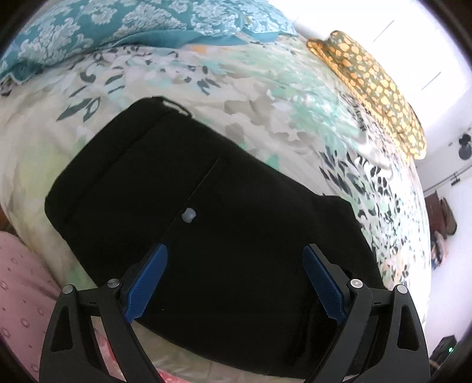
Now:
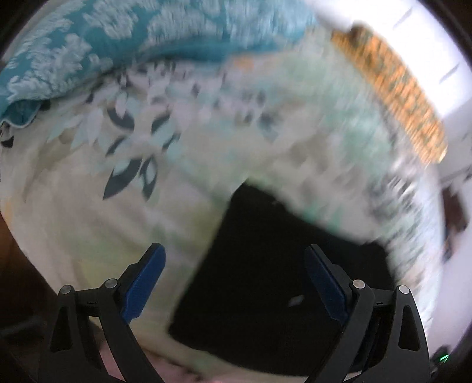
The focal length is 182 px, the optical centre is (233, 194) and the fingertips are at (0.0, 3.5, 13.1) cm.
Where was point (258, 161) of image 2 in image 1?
[186, 103]
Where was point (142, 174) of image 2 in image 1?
[88, 107]
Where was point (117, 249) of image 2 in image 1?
[49, 151]
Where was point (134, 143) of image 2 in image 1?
[90, 90]
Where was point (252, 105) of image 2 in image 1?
[194, 73]
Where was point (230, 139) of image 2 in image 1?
[164, 90]
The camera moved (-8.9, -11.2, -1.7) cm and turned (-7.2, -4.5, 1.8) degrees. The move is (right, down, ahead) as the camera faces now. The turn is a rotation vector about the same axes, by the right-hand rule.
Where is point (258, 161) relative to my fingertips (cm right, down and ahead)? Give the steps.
In image 1: (186, 103)
Lens distortion: too large to triangulate
Estimated depth ≈ 23.7 cm
Right of the camera ≈ 3.3 cm
Down from the camera ≈ -4.5 cm
From the fingertips = (right, down, depth) − fingertips = (3.3, -4.5, 23.7) − (0.0, 3.5, 13.1) = (3.3, -8.0, 10.6) cm
Between the fingers? no
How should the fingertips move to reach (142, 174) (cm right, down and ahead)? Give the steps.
In image 1: (88, 107)
Lens distortion: too large to triangulate
Estimated depth ≈ 18.2 cm
Right of the camera ≈ -10.1 cm
Down from the camera ≈ -2.3 cm
From the fingertips = (right, down, depth) − fingertips = (-10.1, -2.3, 18.2) − (0.0, 3.5, 13.1) = (-10.1, -5.8, 5.1) cm
Between the fingers? no
